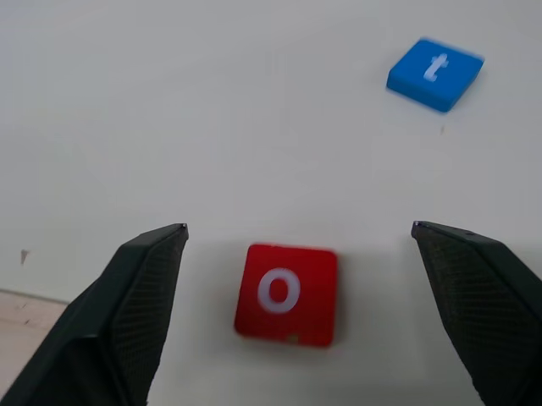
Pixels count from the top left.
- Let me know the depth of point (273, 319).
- 10.7 centimetres
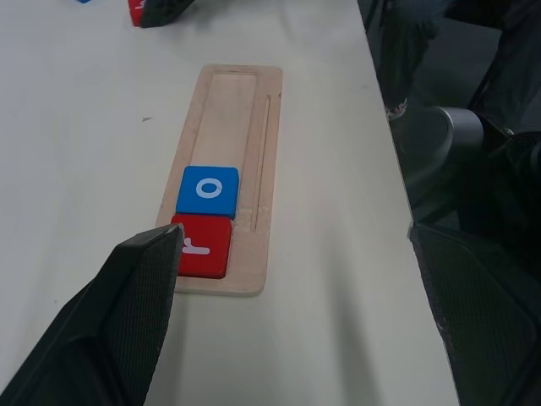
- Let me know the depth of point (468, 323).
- 7.4 centimetres
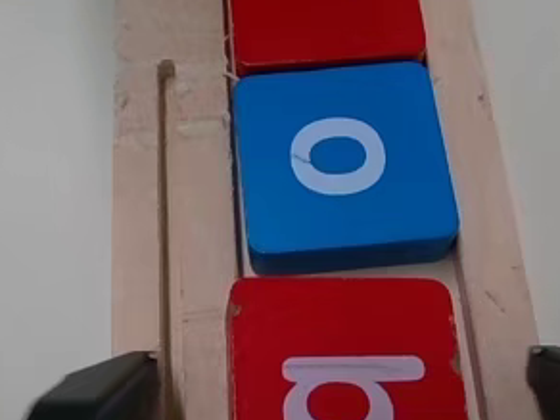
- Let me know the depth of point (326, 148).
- 11.9 centimetres
